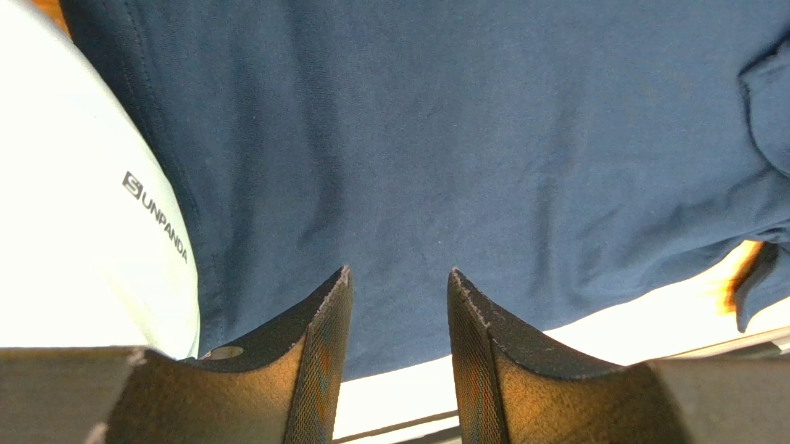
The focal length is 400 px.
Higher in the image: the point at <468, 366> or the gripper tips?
The gripper tips.
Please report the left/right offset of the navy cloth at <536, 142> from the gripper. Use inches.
2.9in right.
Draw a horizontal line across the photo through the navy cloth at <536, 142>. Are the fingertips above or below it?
Below.
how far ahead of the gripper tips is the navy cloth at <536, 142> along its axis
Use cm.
9.5cm.
